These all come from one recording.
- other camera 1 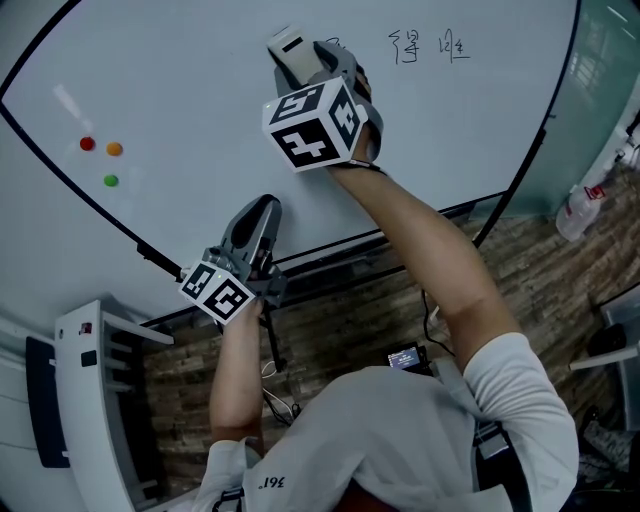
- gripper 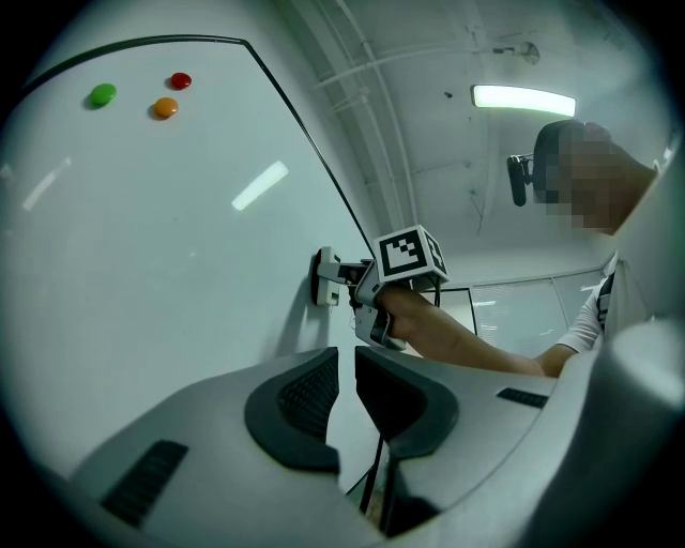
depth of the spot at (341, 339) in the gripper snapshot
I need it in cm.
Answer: ~36.7 cm
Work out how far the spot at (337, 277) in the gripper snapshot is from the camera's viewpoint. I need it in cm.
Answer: ~24.6 cm
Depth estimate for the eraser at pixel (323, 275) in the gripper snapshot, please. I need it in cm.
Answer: ~27.0 cm
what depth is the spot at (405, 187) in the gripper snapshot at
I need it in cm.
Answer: ~207.8 cm
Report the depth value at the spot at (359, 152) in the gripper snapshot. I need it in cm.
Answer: ~177.4 cm
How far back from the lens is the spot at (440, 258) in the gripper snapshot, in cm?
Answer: ~20.0 cm
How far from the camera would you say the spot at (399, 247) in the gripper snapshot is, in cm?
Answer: ~19.2 cm
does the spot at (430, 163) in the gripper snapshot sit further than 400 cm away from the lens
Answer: no
